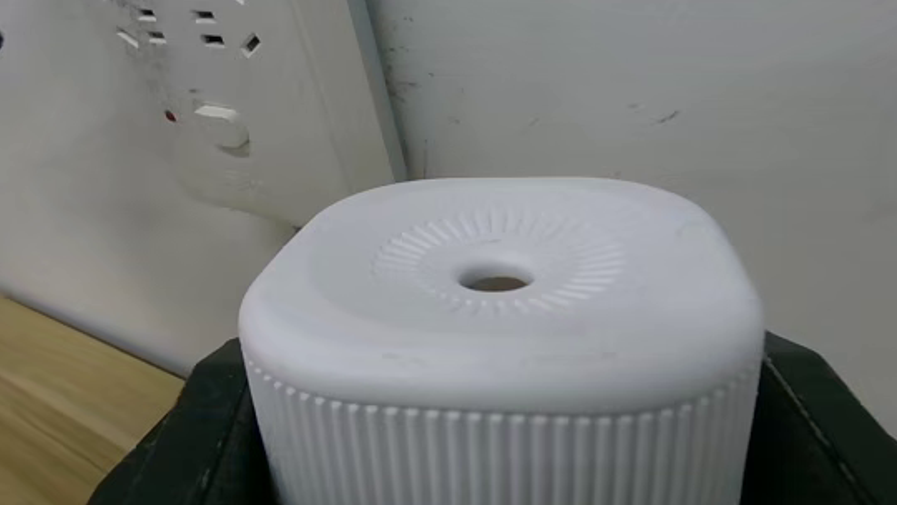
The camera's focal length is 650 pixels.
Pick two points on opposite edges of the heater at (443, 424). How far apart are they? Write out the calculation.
Physical size ≈ 5.0 cm
Opposite edges: (259, 424), (751, 424)
Size in the image = 751 - 259 = 492 px
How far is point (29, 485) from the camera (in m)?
0.357
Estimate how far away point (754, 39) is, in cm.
12.7
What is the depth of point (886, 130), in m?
0.125
